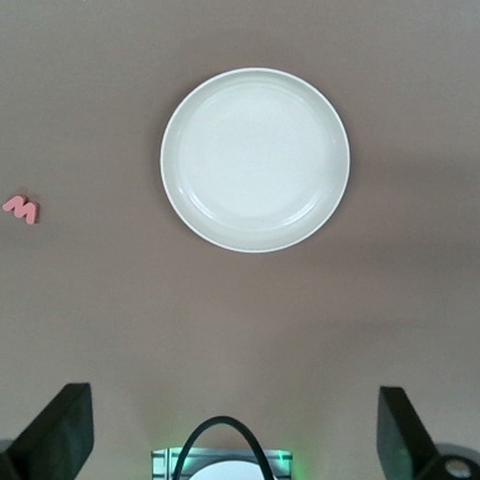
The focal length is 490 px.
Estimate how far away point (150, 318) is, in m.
0.598
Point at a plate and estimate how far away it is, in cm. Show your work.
Position in the image: (256, 148)
Edge pixels: (161, 160), (348, 160)
Size in the image = 348 - 161 = 187 px
Real size ≈ 19.7 cm
Depth = focal length · real size / size in the image = 490 · 19.7 / 187 = 51.6 cm
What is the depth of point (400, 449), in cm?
12.1
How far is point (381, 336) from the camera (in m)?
0.625
